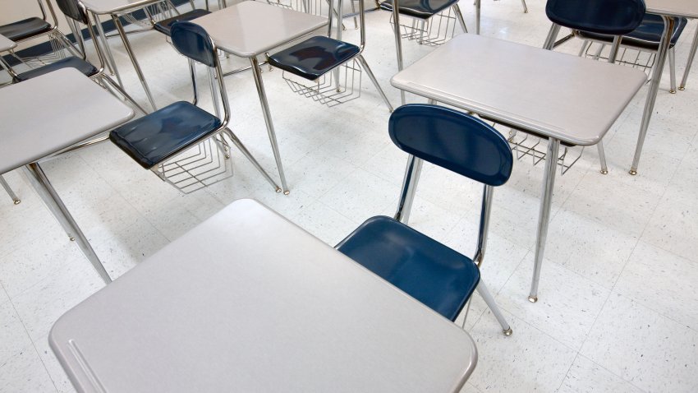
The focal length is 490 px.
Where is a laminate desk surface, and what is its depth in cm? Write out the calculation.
Location: (524, 86)
Endpoints: (393, 76), (627, 101)
Size in pixels = √((627 - 393)² + (101 - 76)²) = 235 px
True size ≈ 66.9 cm
Depth = focal length · true size / size in pixels = 490 · 66.9 / 235 = 139.5 cm
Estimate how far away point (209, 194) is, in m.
2.061
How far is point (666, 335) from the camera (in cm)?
144.6
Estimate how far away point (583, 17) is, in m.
1.836
